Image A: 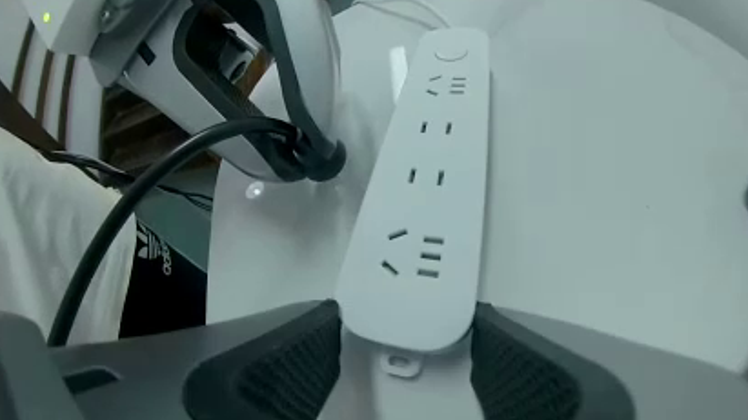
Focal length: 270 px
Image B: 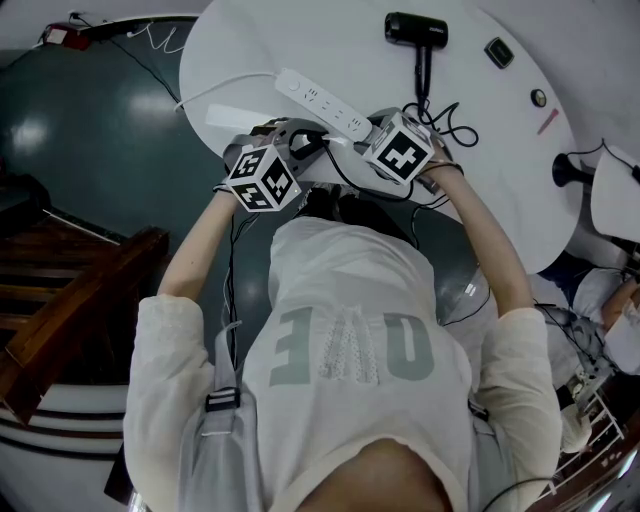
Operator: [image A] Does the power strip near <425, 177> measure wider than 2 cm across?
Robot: Yep.
